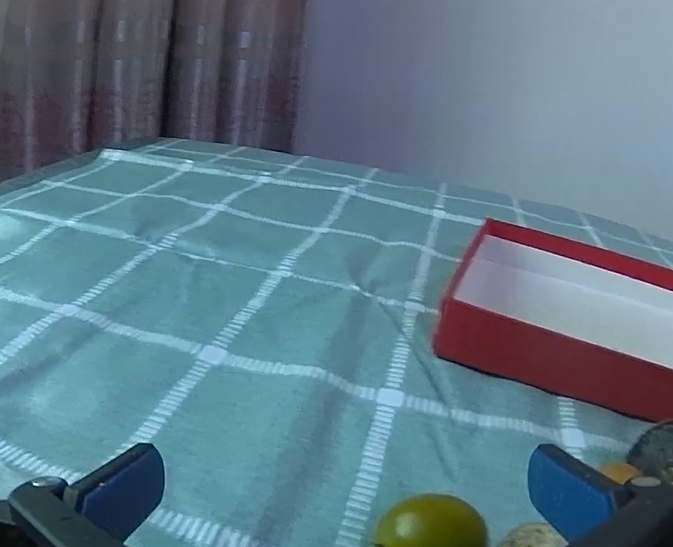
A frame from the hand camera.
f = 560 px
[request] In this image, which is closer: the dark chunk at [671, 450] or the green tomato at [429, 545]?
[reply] The green tomato.
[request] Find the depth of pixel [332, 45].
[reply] Around 128.3cm.
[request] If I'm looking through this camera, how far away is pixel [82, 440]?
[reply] Around 19.2cm.
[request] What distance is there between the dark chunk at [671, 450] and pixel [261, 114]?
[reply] Around 126.6cm.
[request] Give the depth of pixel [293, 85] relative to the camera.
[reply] Around 134.4cm.
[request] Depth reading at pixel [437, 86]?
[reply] Around 119.5cm.
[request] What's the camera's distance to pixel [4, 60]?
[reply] Around 70.9cm.
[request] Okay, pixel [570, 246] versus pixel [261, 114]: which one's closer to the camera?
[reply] Pixel [570, 246].
